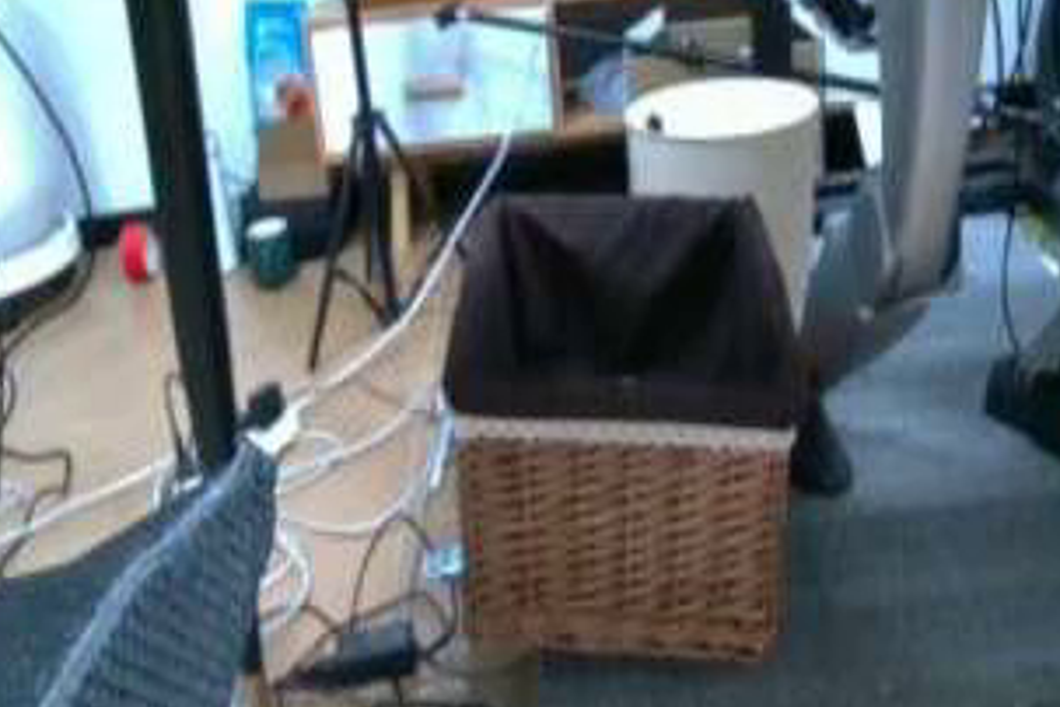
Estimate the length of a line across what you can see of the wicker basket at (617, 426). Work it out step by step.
Physical size ≈ 29.3 cm
Edge pixels: (456, 419), (792, 434)
Size in pixels = sqrt((792 - 456)^2 + (434 - 419)^2) = 336 px
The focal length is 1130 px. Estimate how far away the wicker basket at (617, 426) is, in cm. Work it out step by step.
Distance = focal length * physical size / size in pixels = 1130 * 29.3 / 336 = 98.5 cm
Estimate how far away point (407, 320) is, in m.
2.111
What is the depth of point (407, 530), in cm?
155.1
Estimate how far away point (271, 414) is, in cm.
175.1
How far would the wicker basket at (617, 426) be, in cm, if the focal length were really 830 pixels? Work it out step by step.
Distance = focal length * physical size / size in pixels = 830 * 29.3 / 336 = 72.4 cm
